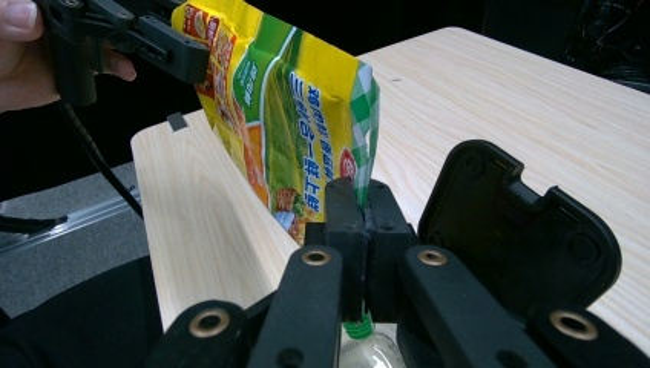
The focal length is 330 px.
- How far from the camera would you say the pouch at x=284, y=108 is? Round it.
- 13 cm
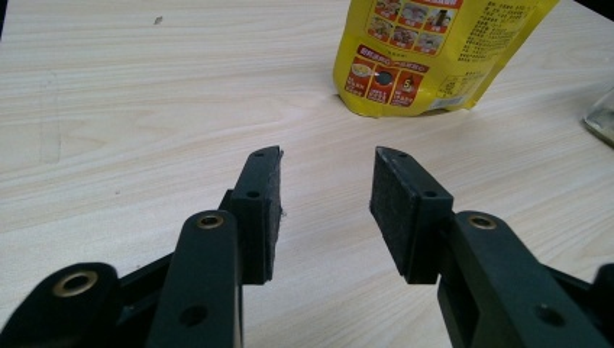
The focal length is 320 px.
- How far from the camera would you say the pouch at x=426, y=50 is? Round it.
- 20 cm
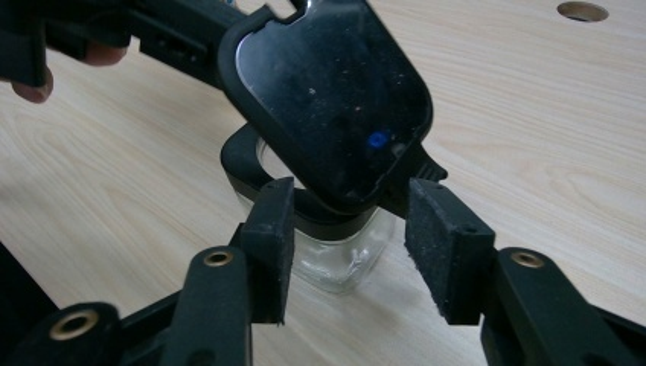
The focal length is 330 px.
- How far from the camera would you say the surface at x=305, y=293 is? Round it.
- 19 cm
